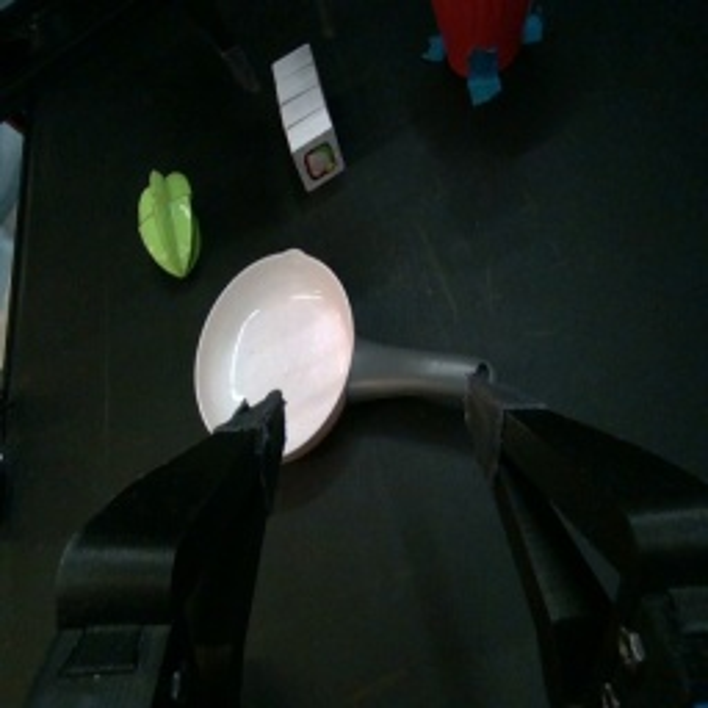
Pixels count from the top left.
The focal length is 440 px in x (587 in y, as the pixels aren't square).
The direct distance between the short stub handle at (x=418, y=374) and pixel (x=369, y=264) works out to 0.099 metres.
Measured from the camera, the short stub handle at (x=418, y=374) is 0.262 metres away.
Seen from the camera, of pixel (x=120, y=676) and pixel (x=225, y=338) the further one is pixel (x=225, y=338).
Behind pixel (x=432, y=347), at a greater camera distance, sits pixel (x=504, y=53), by 0.066 metres.
